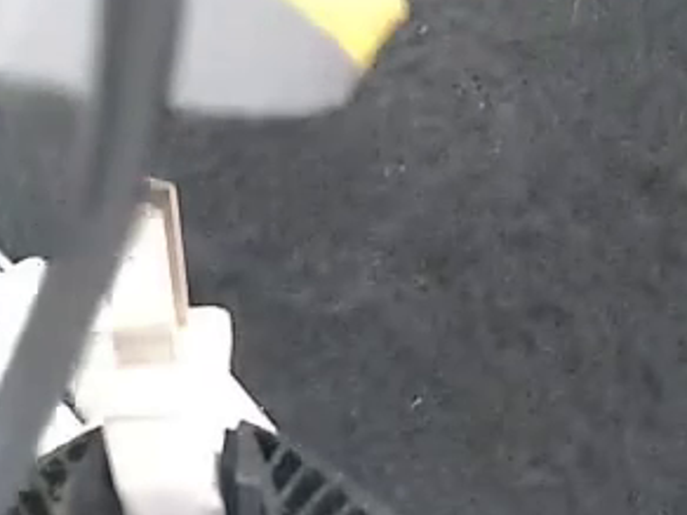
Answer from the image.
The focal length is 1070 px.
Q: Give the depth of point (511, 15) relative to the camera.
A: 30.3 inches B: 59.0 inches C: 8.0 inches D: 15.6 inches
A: C
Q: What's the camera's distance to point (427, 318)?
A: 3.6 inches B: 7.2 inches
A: B
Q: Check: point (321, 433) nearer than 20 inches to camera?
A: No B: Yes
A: B
